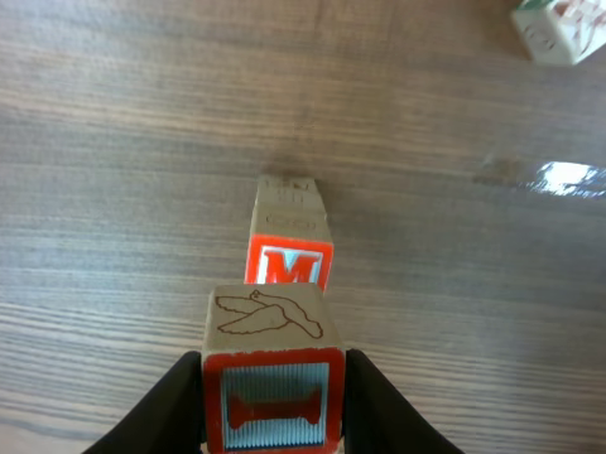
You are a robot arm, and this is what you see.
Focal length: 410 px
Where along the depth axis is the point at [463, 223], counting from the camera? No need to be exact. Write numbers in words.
Twenty-five centimetres.
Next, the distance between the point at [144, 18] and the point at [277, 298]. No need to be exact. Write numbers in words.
Sixteen centimetres.
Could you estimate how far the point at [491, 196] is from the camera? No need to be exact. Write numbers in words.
Twenty-four centimetres.
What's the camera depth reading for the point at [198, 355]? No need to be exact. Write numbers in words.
Nine centimetres.
